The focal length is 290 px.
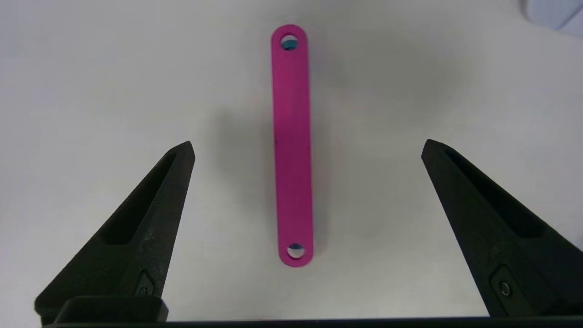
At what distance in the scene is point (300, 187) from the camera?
0.16m

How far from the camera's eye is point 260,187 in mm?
175

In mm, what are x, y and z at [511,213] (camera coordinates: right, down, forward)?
(63, 14, 82)

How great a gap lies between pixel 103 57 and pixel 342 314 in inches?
8.43

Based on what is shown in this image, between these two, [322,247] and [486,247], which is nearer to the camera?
[486,247]

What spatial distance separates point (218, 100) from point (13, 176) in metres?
0.14

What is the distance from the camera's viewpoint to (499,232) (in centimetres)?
7.6

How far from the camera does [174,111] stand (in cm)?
17.8

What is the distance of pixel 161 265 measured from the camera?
0.09 m

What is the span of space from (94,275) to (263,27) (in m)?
0.15

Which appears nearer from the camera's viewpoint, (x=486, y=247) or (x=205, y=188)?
(x=486, y=247)

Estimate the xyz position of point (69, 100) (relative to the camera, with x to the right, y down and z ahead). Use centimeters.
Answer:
(-13.7, -3.8, 18.2)

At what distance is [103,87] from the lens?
0.592 feet

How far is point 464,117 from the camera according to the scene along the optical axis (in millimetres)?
166

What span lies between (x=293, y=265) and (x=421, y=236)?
76 millimetres

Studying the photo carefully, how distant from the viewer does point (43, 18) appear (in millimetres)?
182

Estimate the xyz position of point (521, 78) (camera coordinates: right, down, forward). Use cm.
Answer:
(13.1, -4.7, 16.4)

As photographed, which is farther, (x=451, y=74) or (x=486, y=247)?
(x=451, y=74)

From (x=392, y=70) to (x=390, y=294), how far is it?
0.13m

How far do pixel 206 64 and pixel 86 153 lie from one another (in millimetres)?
94

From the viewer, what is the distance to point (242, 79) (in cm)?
17.4
